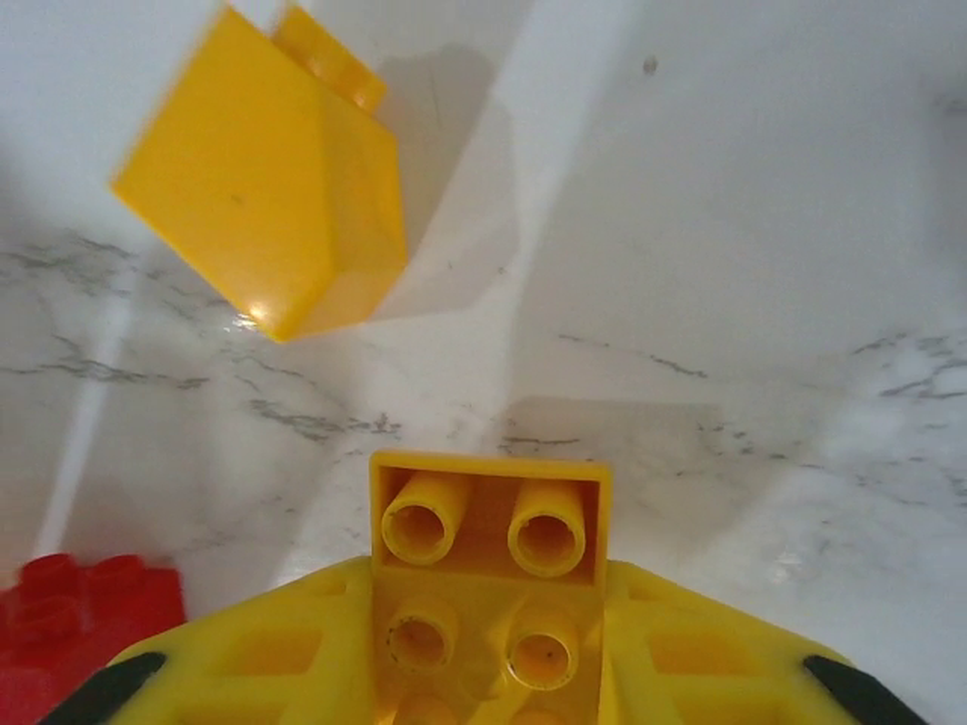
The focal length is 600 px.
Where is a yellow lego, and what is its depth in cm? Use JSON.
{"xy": [263, 172], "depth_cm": 7.4}
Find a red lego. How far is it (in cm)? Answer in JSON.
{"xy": [68, 618], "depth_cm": 10.1}
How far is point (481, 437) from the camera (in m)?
0.11
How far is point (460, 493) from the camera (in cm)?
8.0
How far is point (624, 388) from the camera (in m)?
0.10
